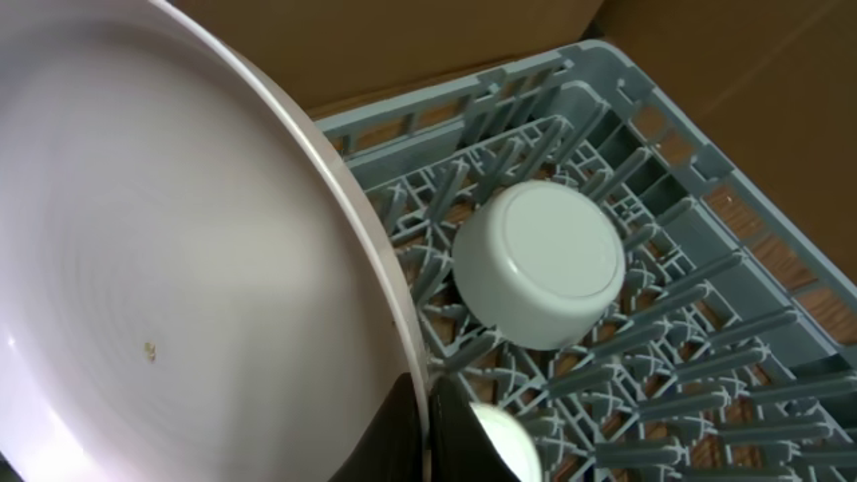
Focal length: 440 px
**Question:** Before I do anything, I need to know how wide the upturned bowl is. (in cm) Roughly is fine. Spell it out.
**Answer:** Ten centimetres.

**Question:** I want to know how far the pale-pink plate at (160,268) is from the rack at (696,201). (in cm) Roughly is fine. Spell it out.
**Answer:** Forty centimetres.

